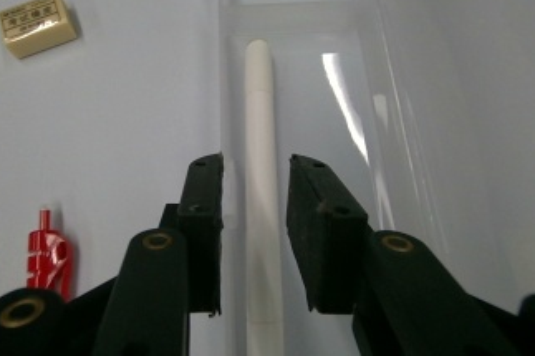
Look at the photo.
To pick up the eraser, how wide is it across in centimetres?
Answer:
3.1 cm
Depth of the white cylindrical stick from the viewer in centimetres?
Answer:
12.6 cm
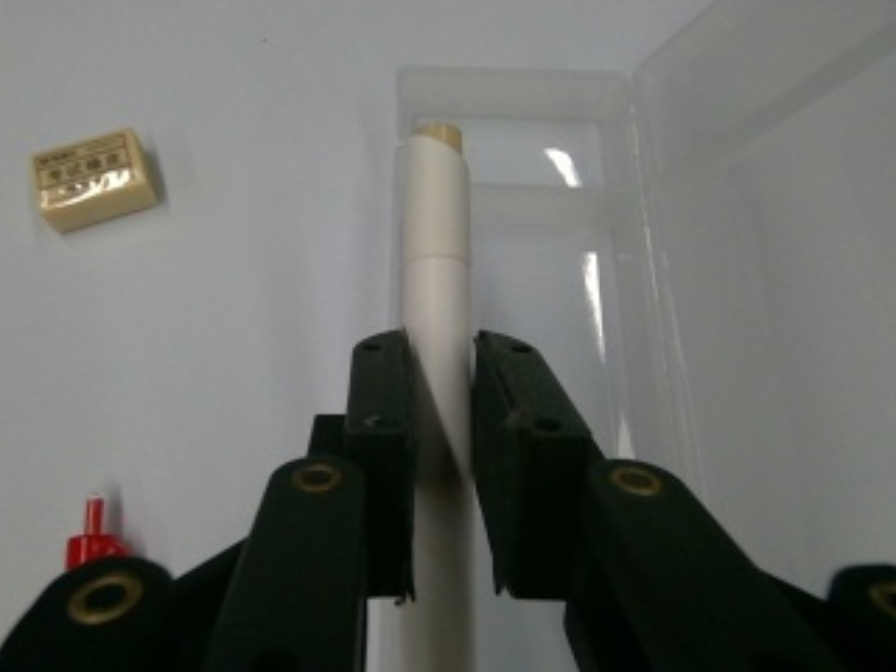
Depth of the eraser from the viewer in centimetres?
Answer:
17.9 cm
